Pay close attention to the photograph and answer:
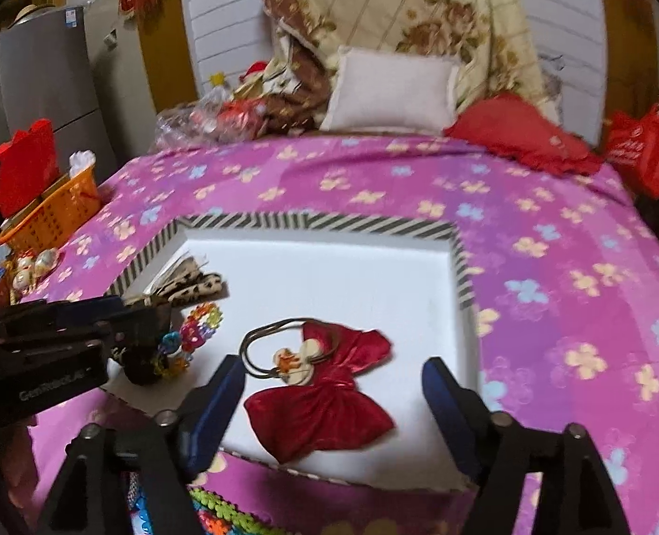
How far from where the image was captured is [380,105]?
75.1 cm

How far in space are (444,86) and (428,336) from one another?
877 mm

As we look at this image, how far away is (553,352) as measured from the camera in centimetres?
17.1

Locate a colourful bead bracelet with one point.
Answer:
(194,334)

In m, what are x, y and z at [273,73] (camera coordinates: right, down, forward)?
(-0.203, -0.707, 0.858)

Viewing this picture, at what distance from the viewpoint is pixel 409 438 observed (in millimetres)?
147

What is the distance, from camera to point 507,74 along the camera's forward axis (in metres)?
0.623

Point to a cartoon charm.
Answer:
[290, 364]

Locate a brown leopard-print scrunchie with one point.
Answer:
[194,287]

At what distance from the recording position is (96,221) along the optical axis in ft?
1.613

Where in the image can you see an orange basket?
(58, 212)

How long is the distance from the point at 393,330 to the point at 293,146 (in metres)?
0.518

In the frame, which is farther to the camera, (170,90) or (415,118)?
(170,90)

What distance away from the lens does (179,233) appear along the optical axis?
332mm

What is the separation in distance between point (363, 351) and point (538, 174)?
1.723 feet

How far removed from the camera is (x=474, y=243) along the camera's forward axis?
287mm

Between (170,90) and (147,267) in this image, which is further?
(170,90)

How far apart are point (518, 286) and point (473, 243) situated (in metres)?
0.074

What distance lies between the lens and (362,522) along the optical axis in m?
0.110

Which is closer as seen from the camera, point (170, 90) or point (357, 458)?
point (357, 458)

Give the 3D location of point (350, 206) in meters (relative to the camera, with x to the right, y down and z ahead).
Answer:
(0.027, -0.080, 0.370)
